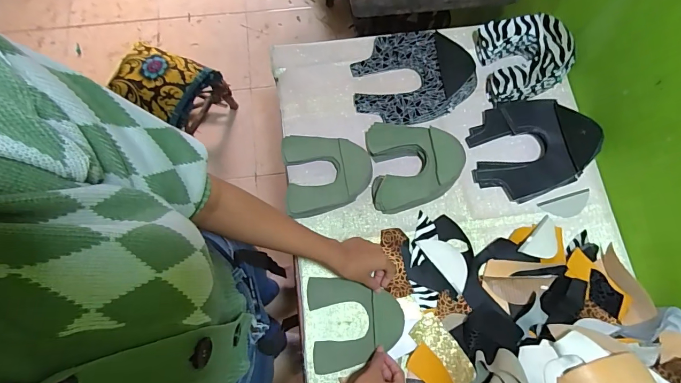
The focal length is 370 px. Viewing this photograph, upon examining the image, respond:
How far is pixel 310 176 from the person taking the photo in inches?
27.37

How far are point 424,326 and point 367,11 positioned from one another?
0.678 metres

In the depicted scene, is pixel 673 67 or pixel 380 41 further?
pixel 380 41

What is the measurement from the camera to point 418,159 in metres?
0.718

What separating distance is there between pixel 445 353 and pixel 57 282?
55.1 cm

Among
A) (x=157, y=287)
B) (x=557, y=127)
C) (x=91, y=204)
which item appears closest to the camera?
(x=91, y=204)

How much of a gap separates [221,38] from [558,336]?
63.38 inches

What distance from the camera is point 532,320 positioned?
59.5 centimetres

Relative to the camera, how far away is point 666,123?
0.554m

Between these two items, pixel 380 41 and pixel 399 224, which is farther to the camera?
pixel 380 41

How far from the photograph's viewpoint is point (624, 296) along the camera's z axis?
616 millimetres

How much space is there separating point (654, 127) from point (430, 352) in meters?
0.501

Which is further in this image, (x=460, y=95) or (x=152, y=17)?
(x=152, y=17)

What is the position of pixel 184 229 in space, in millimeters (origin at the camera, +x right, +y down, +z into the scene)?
(-124, 30, 290)

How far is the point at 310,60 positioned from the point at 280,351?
3.179 feet

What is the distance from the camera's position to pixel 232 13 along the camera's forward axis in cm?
164.4

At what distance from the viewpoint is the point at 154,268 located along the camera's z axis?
0.248 metres

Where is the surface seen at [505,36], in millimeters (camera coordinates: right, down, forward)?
(332, -312, 734)

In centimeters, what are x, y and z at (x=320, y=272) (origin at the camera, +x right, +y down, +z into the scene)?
(-3.5, 14.3, 65.1)

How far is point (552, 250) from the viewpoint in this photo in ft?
2.122

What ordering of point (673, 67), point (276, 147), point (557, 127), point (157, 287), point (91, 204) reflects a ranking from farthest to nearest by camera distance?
1. point (276, 147)
2. point (557, 127)
3. point (673, 67)
4. point (157, 287)
5. point (91, 204)

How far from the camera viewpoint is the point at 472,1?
836 millimetres

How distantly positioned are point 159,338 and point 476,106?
69.0cm
